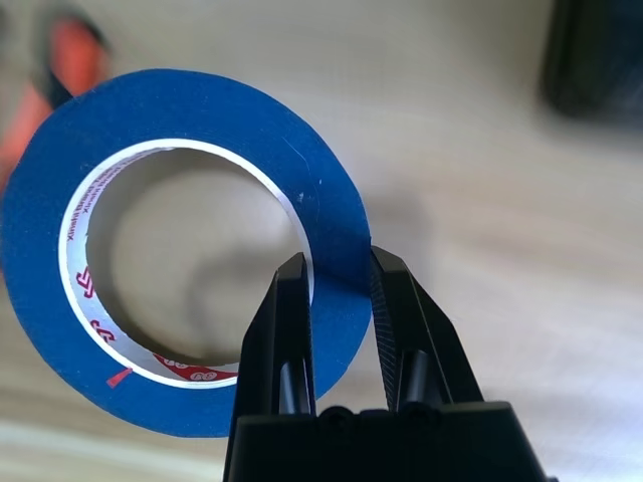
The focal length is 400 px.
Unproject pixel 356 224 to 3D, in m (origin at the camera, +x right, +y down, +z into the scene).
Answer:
(0.014, -0.005, 0.135)

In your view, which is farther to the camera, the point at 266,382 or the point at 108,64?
the point at 108,64

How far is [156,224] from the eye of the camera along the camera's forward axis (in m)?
0.161

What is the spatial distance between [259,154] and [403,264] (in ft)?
0.188

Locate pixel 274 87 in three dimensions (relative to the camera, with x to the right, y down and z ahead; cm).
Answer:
(-1.6, -6.0, 15.6)

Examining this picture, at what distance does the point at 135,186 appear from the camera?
0.514 feet

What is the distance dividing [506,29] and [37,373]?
24.1 cm

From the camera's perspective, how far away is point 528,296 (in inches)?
6.58

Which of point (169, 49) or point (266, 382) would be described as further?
point (169, 49)

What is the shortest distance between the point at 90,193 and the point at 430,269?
5.19 inches

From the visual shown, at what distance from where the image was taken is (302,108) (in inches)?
6.17

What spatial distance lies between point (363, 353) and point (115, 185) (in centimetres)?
12.3

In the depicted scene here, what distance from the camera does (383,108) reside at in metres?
0.158

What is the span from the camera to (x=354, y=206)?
13.4cm

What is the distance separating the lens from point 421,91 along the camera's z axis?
158mm

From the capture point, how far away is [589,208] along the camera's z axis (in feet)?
0.547

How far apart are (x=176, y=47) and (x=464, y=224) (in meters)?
0.136

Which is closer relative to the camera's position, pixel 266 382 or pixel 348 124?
pixel 266 382

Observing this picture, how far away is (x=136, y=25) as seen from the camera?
153mm

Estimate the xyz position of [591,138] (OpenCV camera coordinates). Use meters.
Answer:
(0.116, -0.043, 0.165)

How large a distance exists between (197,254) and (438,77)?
4.78 inches
